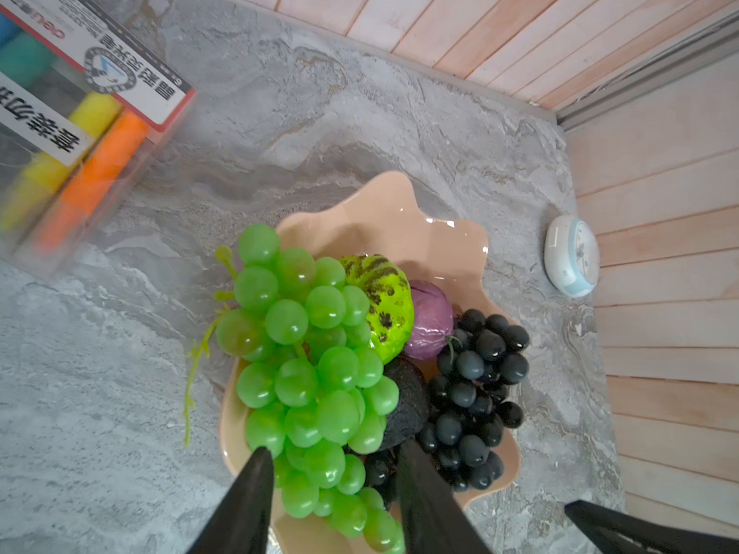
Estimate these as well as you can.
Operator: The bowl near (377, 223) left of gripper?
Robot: No
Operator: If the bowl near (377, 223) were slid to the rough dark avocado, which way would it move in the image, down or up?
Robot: Down
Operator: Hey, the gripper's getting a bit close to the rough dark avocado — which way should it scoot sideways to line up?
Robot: Right
